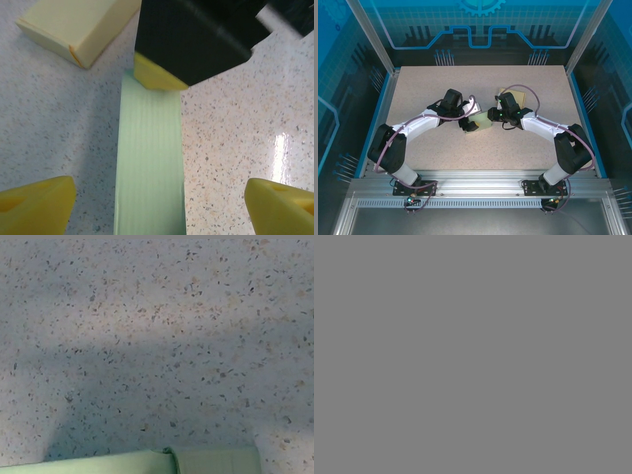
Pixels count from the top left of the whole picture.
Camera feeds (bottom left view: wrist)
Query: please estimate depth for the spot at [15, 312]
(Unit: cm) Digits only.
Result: 28.8
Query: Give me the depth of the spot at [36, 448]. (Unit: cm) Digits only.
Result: 24.6
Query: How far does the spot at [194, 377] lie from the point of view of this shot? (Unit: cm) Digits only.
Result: 20.1
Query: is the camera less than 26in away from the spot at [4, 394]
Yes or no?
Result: Yes.
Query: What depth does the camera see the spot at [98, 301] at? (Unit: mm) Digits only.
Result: 248
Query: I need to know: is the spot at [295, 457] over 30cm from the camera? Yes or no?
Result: No.
